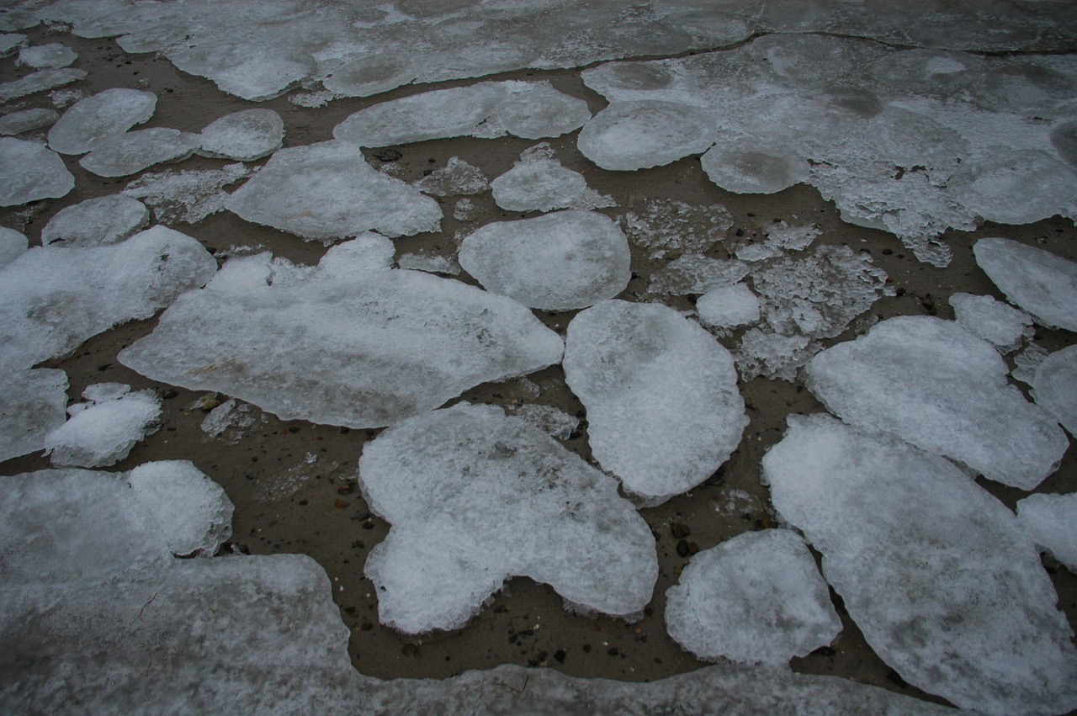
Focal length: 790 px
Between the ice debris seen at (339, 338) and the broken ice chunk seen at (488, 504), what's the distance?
61 centimeters.

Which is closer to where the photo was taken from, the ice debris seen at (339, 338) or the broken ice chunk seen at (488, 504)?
The broken ice chunk.

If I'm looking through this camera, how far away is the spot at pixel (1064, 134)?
241 centimeters.

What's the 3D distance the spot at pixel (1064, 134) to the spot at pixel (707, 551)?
192 centimeters.

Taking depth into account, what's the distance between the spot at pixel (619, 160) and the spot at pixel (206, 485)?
148 centimeters.

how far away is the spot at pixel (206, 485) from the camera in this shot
159 centimeters.

